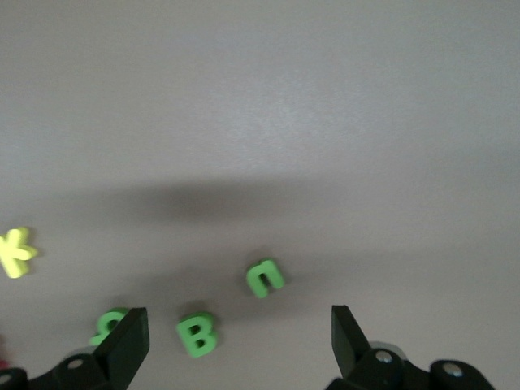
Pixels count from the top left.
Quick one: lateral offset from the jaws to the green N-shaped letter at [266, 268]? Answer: Right by 0.014m.
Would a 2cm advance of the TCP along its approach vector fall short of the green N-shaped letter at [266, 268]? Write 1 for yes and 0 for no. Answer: 1
